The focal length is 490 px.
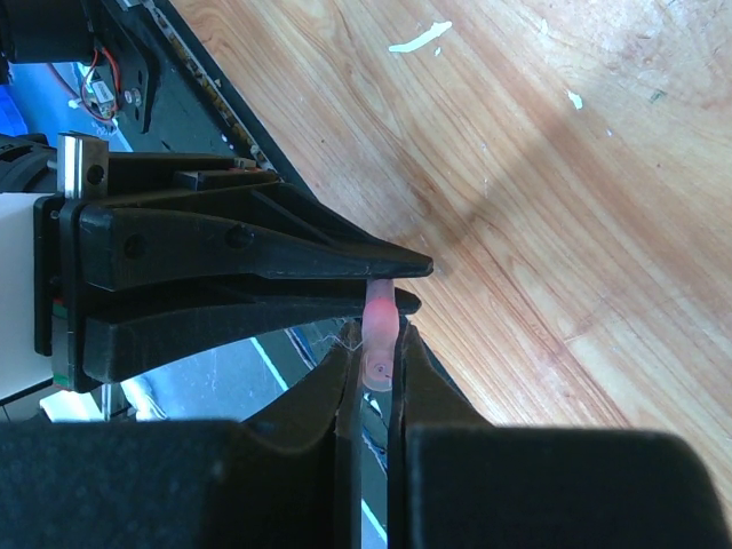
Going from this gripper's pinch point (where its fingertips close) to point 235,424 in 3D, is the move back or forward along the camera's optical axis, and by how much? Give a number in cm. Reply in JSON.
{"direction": "back", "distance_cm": 11.2}

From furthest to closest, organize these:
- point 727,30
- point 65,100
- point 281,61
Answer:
point 65,100 → point 281,61 → point 727,30

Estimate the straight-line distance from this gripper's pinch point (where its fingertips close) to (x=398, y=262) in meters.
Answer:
0.052

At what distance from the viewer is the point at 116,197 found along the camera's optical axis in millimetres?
155

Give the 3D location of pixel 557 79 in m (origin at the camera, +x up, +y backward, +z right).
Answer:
(0.066, -0.160, 0.065)

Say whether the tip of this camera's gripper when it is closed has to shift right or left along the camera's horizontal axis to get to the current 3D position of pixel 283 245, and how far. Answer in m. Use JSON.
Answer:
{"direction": "left", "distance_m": 0.034}

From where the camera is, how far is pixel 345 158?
251 millimetres

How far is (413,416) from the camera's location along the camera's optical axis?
0.078 meters

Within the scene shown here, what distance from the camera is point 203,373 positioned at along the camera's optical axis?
1.690 feet

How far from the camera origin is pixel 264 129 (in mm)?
302

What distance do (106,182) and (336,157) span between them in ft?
0.413

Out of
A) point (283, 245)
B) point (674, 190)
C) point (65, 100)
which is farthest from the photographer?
point (65, 100)

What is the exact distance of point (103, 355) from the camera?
14.8 centimetres

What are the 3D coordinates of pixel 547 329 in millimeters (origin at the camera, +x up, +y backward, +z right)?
(-23, -196, 74)

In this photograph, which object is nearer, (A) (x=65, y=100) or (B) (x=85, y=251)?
(B) (x=85, y=251)

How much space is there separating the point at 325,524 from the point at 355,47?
20.9 centimetres

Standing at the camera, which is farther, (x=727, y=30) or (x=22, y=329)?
(x=22, y=329)

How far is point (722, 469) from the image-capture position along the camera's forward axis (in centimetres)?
16.1

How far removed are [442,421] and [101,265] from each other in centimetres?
11.0

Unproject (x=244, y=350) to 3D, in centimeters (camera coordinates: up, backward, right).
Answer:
(-6.3, -41.9, -10.0)

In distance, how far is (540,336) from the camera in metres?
0.199

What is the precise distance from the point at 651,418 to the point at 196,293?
0.555ft

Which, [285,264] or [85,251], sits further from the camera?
[285,264]

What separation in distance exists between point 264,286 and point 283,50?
0.473ft

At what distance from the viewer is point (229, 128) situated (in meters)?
0.336

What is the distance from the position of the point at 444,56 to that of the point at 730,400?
16.0 cm

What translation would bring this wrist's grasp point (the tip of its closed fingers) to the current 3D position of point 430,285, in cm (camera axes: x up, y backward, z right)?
(1.3, -8.7, 2.6)
